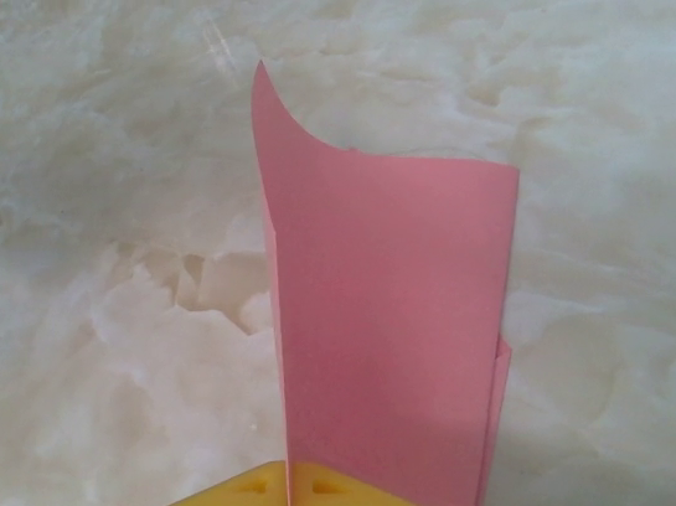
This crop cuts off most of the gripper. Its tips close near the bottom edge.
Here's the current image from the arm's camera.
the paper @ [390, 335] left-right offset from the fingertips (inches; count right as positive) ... +1.0
